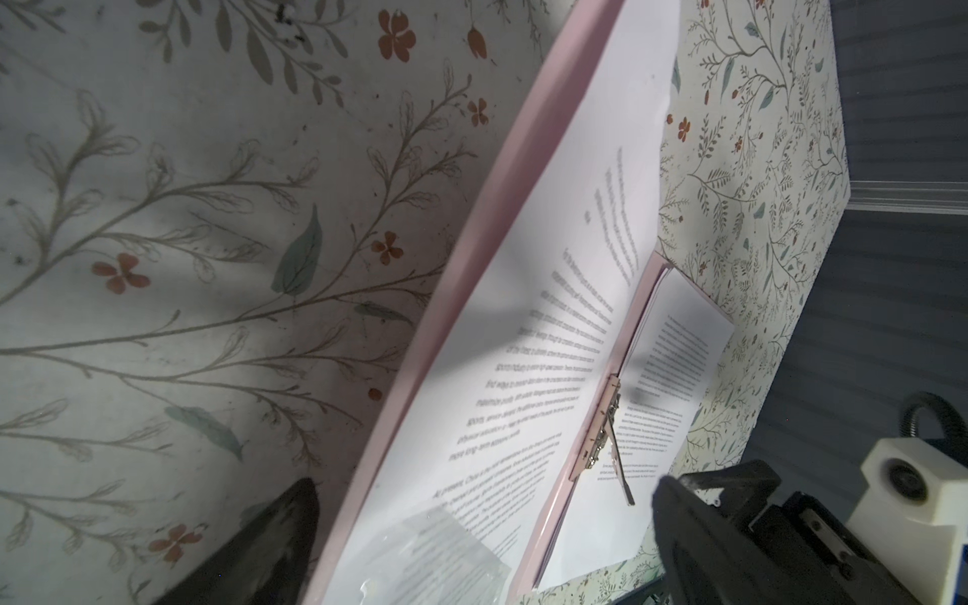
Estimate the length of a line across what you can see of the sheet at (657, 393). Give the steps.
True size ≈ 31.2 cm
Opposite edges: (580, 575), (701, 292)
Size in pixels = √((701 − 580)² + (575 − 292)²) = 308 px
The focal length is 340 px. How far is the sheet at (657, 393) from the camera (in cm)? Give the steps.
Distance from the camera = focal length × true size ÷ size in pixels = 340 × 31.2 ÷ 308 = 34.4 cm
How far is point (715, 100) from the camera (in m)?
0.28
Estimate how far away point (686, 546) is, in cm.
7.9
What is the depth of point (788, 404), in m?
0.68
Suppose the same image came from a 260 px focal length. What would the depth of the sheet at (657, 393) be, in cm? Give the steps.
Distance from the camera = focal length × true size ÷ size in pixels = 260 × 31.2 ÷ 308 = 26.3 cm
